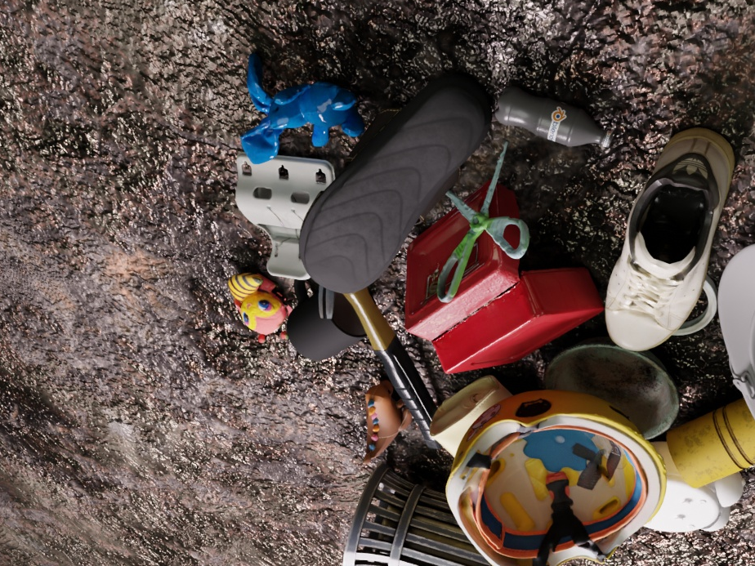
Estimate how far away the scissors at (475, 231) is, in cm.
73.1
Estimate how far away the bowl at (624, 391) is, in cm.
87.0
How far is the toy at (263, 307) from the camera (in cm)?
98.3
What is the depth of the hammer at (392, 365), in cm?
92.3
